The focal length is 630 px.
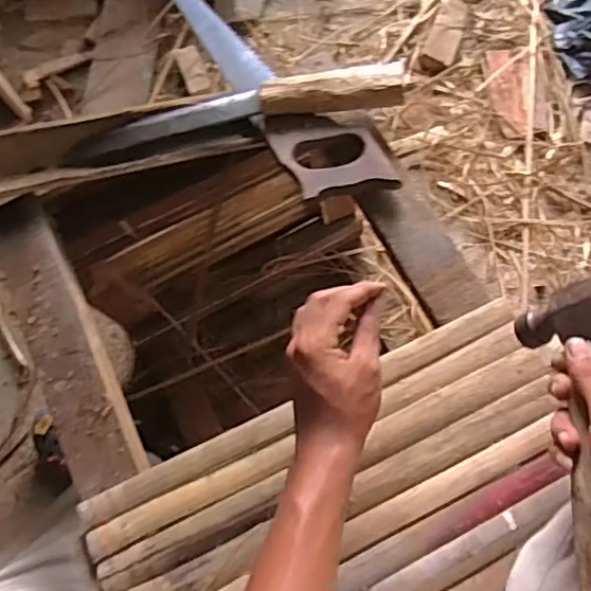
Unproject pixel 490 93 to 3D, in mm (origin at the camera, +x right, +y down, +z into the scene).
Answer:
(384, -398, 1192)

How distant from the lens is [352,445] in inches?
17.65

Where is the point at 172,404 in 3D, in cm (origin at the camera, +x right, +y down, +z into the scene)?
(-18.8, 16.3, 100.8)

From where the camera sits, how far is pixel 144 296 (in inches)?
37.44

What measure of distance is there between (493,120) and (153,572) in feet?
3.199

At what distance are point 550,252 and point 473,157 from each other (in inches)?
8.82

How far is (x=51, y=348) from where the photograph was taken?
2.062ft

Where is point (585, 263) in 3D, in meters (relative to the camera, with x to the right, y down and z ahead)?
(0.502, -0.059, 1.067)

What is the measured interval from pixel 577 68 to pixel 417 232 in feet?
2.640

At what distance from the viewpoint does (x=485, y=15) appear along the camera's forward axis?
1269 mm

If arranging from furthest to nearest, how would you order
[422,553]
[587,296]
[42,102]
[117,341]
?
[42,102] → [117,341] → [422,553] → [587,296]

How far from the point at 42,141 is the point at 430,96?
0.772 meters

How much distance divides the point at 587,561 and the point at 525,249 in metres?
0.760

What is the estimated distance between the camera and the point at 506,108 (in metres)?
1.178

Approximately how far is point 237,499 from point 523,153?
0.875 m

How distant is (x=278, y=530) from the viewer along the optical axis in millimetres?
427

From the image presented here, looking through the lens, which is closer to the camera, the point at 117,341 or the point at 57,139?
the point at 57,139

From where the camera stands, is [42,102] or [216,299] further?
[42,102]

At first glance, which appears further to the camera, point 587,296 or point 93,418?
point 93,418

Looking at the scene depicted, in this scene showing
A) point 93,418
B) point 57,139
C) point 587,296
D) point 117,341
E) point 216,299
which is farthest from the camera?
point 117,341

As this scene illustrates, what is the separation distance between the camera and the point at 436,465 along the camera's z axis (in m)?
0.545

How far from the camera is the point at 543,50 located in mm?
1211

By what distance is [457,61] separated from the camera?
3.978ft
